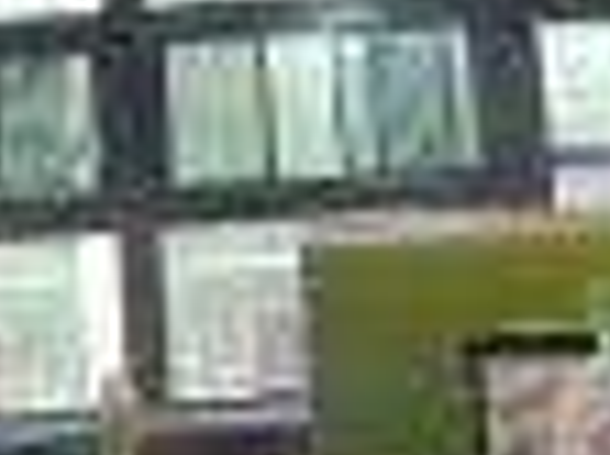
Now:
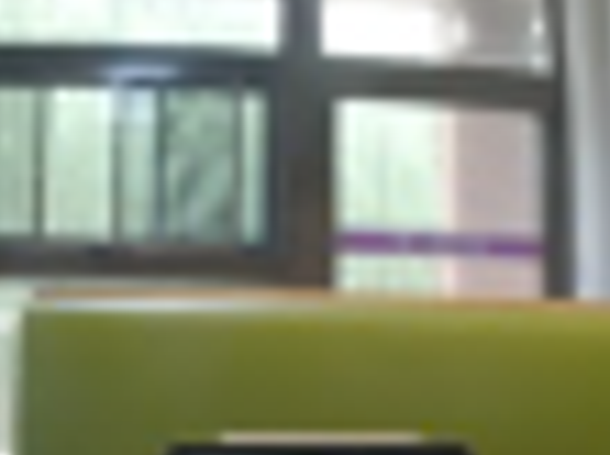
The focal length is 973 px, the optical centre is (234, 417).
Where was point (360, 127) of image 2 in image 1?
[558, 50]
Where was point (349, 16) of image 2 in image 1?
out of view
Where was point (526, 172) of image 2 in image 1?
out of view
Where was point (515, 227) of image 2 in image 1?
out of view
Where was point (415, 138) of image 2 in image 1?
out of view
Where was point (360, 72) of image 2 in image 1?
out of view
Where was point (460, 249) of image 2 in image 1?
out of view
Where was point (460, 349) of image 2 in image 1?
out of view
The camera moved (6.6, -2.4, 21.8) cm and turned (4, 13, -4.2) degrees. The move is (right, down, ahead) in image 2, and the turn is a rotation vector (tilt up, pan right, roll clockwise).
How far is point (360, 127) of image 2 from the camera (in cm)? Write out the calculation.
Same point in image 1: (558, 50)
Lens distortion: too large to triangulate
Depth ≈ 322.4 cm
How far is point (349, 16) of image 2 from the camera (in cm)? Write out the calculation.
Same point in image 1: out of view, so can't triangulate
Depth ≈ 320.2 cm
